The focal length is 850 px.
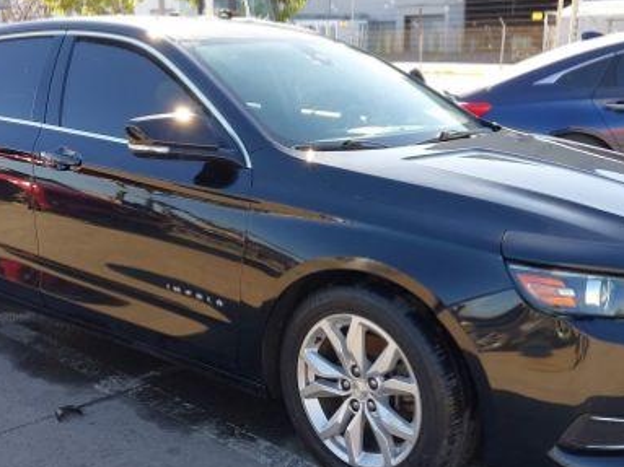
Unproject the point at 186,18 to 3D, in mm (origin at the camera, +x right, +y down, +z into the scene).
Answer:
(-602, -1027, 4115)

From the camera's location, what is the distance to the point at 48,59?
4026mm

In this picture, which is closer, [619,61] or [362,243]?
[362,243]

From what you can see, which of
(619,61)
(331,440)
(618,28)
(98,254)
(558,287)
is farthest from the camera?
(618,28)

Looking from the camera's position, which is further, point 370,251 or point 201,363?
point 201,363

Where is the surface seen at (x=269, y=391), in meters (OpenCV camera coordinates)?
(-0.17, 0.62, 3.27)

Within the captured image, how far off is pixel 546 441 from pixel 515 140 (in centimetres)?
161

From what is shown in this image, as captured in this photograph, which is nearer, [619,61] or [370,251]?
[370,251]

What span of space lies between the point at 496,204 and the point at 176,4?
47.1m

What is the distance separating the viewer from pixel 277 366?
3222 millimetres

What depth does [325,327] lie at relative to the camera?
297 cm

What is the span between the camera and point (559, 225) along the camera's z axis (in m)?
2.62

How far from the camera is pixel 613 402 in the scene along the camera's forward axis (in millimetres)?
2533

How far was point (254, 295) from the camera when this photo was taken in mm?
3117

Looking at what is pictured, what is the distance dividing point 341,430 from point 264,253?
0.70 meters

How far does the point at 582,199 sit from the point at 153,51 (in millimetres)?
1842

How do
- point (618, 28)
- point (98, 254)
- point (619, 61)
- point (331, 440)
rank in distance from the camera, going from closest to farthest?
point (331, 440)
point (98, 254)
point (619, 61)
point (618, 28)

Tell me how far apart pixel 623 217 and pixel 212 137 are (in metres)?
1.48

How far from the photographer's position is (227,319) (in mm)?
3242

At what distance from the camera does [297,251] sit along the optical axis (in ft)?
9.71

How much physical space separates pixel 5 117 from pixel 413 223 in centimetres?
231

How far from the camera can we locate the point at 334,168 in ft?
9.89

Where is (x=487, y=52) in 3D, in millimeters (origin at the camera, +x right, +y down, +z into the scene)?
(8537, -8755, 42018)
